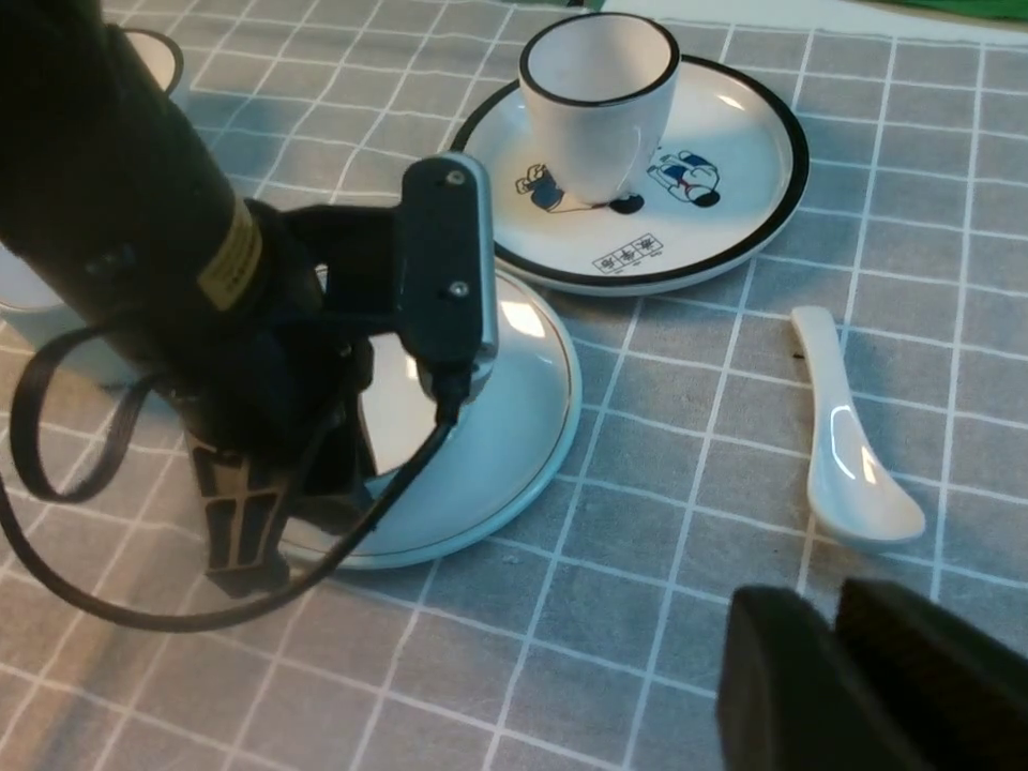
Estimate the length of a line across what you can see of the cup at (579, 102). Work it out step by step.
Real size ≈ 7.5 cm
Edges: (520, 88), (666, 123)
Apparent size = √((666 - 520)² + (123 - 88)²) = 150 px
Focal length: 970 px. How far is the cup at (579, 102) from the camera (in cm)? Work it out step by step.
Depth = focal length × real size / apparent size = 970 × 7.5 / 150 = 48.5 cm
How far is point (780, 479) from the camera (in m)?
0.424
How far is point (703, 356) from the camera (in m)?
0.469
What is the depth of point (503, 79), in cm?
61.8
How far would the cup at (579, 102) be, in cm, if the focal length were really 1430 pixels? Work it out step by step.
Depth = focal length × real size / apparent size = 1430 × 7.5 / 150 = 71.5 cm
